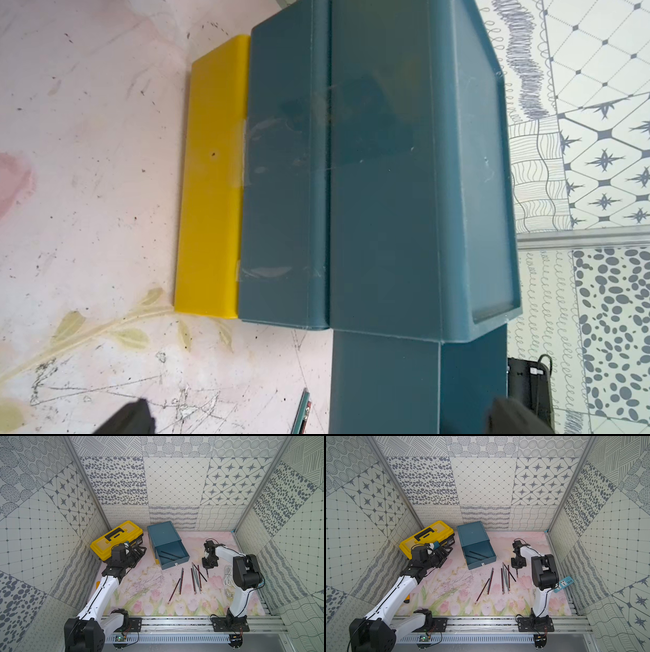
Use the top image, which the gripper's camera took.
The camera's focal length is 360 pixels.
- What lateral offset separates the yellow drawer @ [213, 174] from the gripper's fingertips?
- 8.2 cm left.
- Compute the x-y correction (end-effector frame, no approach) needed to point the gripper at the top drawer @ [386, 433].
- 3.2 cm right; 7.6 cm down.
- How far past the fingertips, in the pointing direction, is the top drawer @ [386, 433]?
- Approx. 4.8 cm.
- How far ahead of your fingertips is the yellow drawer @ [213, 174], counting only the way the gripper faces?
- Approx. 19.4 cm.
